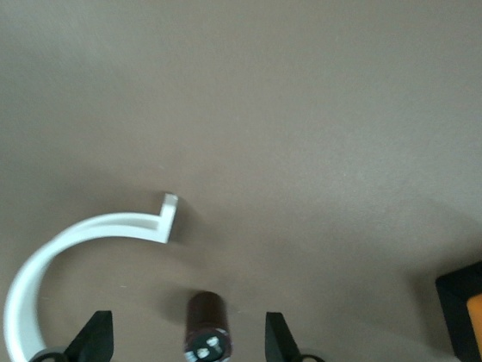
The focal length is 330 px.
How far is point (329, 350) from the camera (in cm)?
25.6
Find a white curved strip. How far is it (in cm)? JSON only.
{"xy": [38, 261], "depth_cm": 21.1}
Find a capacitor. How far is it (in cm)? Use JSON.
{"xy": [207, 329], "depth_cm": 20.0}
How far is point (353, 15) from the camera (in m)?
0.202
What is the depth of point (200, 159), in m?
0.221
